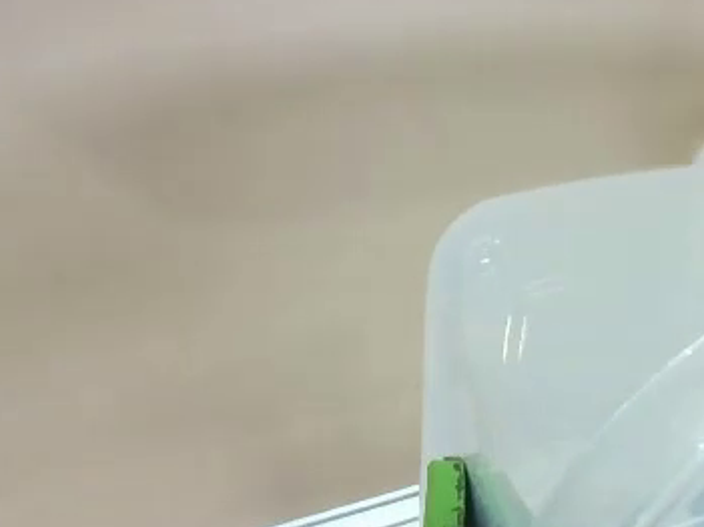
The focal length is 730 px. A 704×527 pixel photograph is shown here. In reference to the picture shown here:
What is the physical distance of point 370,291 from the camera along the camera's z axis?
1.157ft

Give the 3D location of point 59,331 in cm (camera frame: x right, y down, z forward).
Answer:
(-13.3, 2.8, 31.2)

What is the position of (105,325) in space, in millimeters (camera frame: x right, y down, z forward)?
(-113, 26, 318)

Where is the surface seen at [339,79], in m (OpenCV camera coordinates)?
(-0.006, -0.080, 0.310)

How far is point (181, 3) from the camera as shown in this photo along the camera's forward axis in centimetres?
27.8

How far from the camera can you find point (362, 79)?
0.31 m

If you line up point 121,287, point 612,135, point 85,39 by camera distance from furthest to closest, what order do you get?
point 612,135
point 121,287
point 85,39

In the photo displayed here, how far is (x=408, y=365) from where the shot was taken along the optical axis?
375mm

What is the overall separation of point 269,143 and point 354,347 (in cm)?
11.3

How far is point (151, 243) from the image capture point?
311 millimetres

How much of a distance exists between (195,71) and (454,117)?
120mm

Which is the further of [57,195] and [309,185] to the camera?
[309,185]

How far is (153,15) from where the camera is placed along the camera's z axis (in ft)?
0.91

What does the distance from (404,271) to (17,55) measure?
0.20m

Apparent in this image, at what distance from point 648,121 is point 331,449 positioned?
9.72 inches

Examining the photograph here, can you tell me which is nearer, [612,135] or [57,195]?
[57,195]

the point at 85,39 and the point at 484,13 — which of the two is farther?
the point at 484,13

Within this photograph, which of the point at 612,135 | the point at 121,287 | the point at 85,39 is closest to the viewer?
the point at 85,39

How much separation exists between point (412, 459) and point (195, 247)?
0.18 meters

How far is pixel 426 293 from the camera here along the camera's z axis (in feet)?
1.19

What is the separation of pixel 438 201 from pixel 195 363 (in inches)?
5.46

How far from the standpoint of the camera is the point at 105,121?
28.6 centimetres

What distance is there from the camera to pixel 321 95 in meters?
0.31
